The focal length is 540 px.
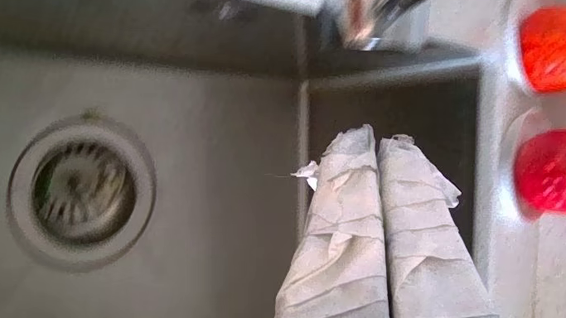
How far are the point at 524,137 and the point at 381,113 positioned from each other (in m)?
0.133

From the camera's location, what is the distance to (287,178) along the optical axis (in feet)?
1.914

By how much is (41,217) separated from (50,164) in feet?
0.133

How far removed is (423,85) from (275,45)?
0.526 ft

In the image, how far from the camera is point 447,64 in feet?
1.512

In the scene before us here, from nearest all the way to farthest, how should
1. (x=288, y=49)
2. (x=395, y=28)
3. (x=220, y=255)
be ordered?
(x=395, y=28) → (x=288, y=49) → (x=220, y=255)

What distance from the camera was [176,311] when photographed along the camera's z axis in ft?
1.645

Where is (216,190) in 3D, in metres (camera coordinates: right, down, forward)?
(-0.063, 0.030, 0.520)

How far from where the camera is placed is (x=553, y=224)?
0.499 m

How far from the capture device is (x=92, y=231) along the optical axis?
1.455 feet

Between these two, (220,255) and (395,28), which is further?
(220,255)

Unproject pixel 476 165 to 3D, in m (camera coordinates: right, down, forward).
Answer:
(0.166, 0.005, 0.454)

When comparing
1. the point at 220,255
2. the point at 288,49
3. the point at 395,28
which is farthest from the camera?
the point at 220,255

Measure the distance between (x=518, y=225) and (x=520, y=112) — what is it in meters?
0.103

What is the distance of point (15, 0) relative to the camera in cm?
27.4

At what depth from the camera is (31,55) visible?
0.392m

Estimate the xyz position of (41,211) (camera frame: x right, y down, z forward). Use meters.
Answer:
(-0.182, 0.040, 0.415)

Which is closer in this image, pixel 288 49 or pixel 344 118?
pixel 288 49

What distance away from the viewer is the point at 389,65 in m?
0.500

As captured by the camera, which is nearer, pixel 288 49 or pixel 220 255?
pixel 288 49

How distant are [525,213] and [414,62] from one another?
0.555ft

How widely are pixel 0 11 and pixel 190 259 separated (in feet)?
0.918

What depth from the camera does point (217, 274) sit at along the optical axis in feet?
1.739
